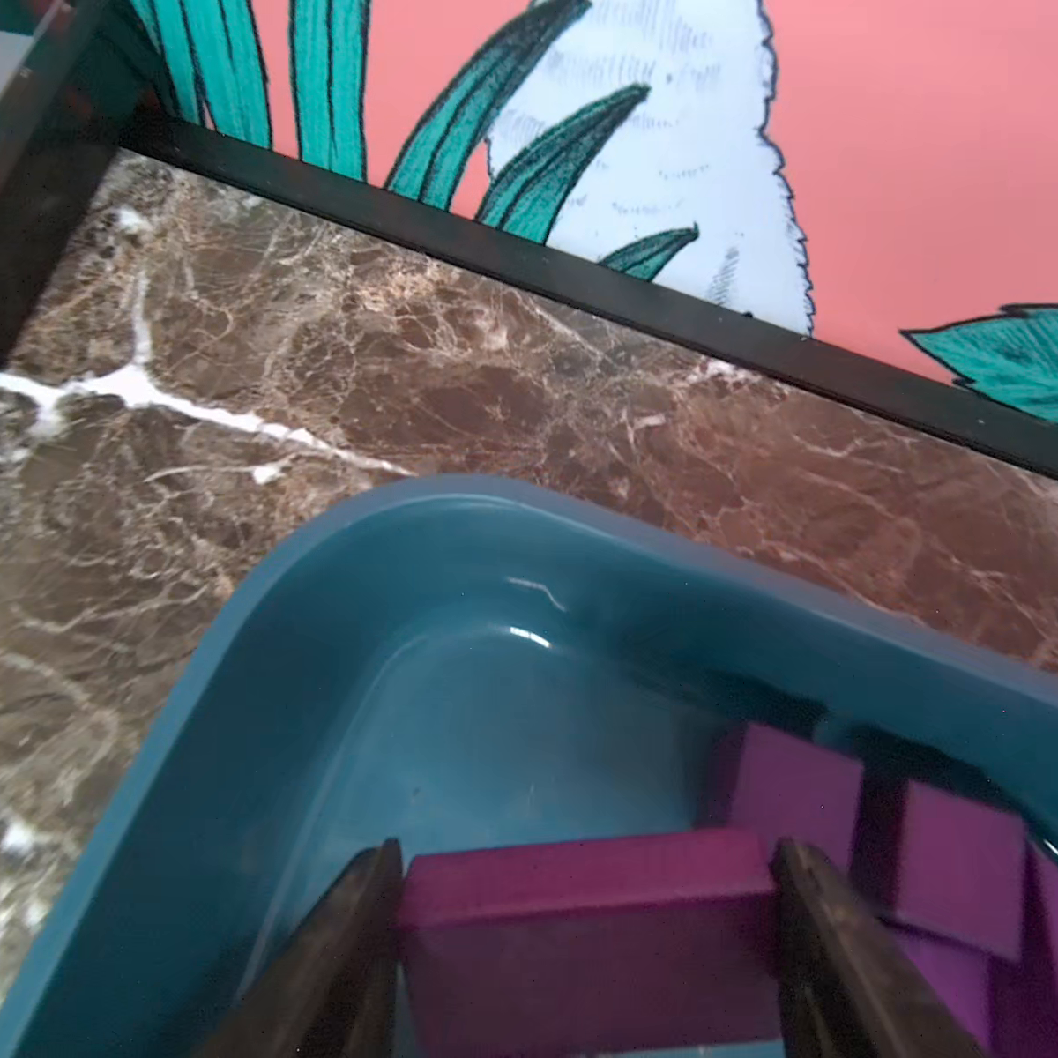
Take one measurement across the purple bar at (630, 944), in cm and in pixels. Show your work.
Actual span ≈ 5.4 cm
Endpoints: (403, 965), (774, 931)
Span in the image = sqrt((774 - 403)^2 + (965 - 931)^2) = 373 px
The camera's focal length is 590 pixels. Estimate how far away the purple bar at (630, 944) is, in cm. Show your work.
Depth = focal length * actual span / span in the image = 590 * 5.4 / 373 = 8.5 cm
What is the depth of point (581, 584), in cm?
14.6
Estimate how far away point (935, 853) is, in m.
0.14
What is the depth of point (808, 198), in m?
0.20
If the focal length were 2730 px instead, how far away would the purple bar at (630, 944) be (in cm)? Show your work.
Depth = focal length * actual span / span in the image = 2730 * 5.4 / 373 = 39.5 cm
